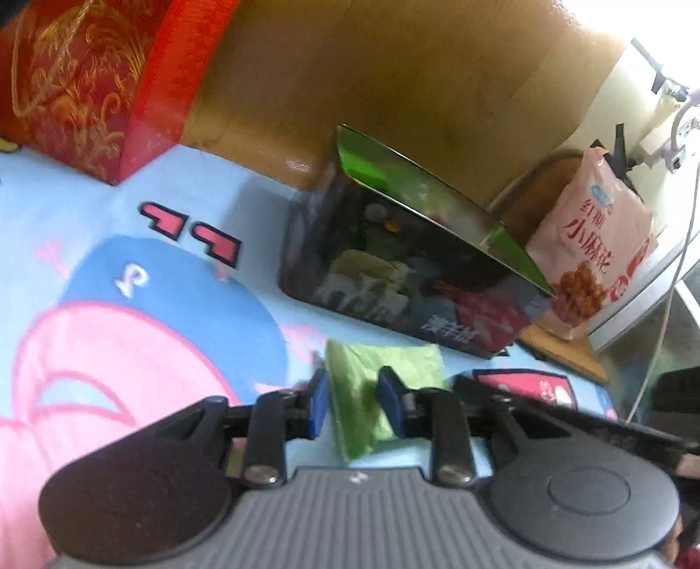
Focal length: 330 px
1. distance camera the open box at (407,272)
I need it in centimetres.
19.0 cm
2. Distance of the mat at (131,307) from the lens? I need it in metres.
0.130 m
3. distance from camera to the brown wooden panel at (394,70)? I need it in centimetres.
24.1 cm
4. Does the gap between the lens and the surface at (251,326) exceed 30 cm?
no
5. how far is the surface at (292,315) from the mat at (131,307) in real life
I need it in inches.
3.6 in
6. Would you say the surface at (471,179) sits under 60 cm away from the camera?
yes
